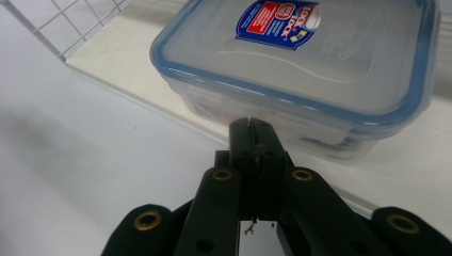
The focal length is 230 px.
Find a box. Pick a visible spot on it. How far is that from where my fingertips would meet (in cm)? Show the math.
Where the fingertips would meet: at (243, 141), depth ≈ 11.2 cm
Box: at (299, 69), depth ≈ 10.6 cm
Forward = object depth − fingertip depth = 10.6 − 11.2 = -0.6 cm
Right of the fingertips ≈ 2.5 cm
Down from the fingertips ≈ -3.3 cm
Total distance = √(forward² + right² + down²) = √((-0.6)² + 2.5² + (-3.3)²) = 4.2 cm
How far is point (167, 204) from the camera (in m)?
0.145
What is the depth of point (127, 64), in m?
0.201
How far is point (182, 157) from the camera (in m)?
0.160
